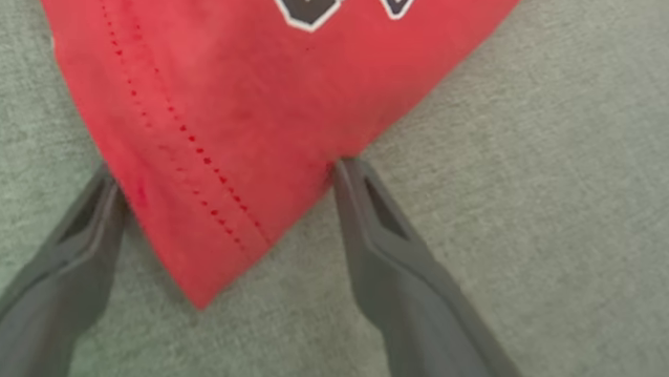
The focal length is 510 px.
depth margin the surface at (423, 40) over the surface at (181, 14) (centimetres):
3.7
which nearer the surface at (600, 251) vs the surface at (271, 290):
surface at (271, 290)
sensor-to-surface at (386, 322) distance (centimetres):
8.6
camera depth of the surface at (214, 200) (centimetres):
9.3
sensor-to-surface at (273, 186) distance (centimetres):
10.1
